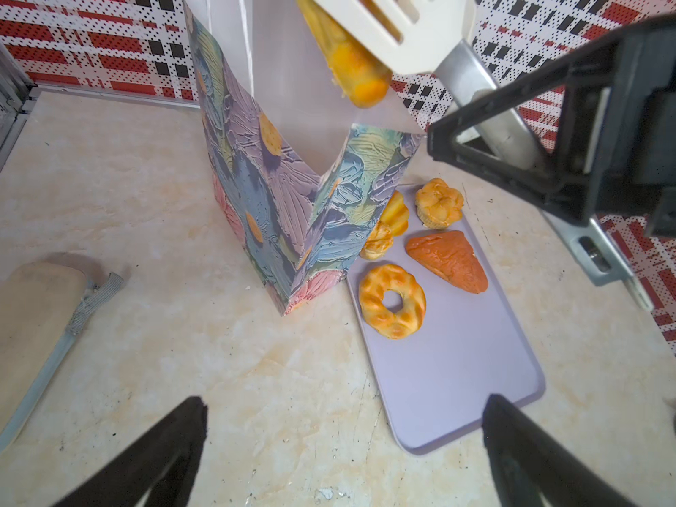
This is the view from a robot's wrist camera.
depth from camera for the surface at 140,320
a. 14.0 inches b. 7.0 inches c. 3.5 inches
a.
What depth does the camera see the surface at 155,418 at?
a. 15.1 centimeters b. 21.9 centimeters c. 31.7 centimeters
c.
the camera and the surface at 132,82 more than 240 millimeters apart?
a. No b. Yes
b.
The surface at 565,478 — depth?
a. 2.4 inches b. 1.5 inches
a.
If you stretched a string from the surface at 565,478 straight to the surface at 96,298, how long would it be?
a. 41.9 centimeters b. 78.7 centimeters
a.
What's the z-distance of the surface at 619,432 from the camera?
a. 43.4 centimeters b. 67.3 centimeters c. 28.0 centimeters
a.
